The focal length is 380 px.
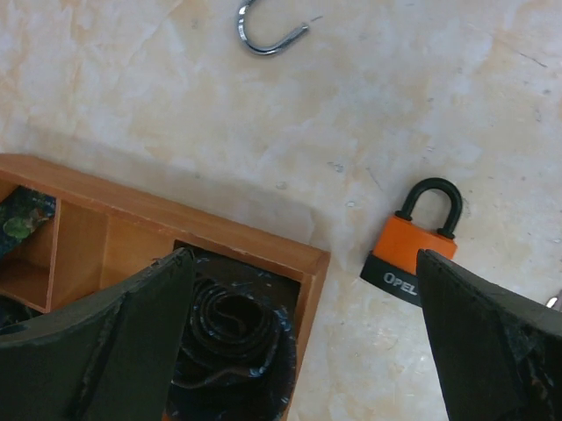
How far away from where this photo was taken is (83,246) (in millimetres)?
280

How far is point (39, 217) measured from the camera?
301 millimetres

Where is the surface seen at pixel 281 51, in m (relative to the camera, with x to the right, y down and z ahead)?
(0.001, -0.101, 0.240)

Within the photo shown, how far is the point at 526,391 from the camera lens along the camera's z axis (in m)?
0.072

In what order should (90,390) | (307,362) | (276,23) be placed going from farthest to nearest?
(307,362) → (276,23) → (90,390)

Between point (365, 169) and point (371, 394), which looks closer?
point (365, 169)

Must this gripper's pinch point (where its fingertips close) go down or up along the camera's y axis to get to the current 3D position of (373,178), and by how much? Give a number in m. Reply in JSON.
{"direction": "up", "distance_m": 0.039}

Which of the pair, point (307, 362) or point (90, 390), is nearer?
point (90, 390)

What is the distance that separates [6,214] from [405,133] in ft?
0.966

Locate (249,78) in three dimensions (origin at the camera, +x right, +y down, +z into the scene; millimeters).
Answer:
(-20, -86, 249)

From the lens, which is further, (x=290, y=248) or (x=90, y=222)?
(x=90, y=222)

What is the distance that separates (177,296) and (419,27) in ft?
0.638

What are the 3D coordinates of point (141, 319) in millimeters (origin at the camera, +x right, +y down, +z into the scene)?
(-37, 30, 105)

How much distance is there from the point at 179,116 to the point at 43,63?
4.90 inches

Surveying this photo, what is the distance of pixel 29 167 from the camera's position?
28.2 centimetres

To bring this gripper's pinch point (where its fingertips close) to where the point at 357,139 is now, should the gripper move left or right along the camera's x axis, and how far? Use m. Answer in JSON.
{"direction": "right", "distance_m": 0.038}

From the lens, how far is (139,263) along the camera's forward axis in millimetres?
294

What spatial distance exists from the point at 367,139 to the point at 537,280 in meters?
0.130

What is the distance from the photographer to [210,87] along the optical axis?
25.9 centimetres

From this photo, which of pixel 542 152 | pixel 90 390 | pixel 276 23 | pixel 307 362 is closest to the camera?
pixel 90 390

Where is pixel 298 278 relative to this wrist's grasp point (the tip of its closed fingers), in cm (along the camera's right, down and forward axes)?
(0.0, 1.8, 5.7)

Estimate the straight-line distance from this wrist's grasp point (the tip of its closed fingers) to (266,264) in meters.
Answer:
0.065

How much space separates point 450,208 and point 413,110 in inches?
2.44

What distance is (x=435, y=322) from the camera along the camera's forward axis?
0.124 meters

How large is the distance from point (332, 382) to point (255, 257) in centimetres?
11.8

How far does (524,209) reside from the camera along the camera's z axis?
0.684ft

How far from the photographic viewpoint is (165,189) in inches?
11.07
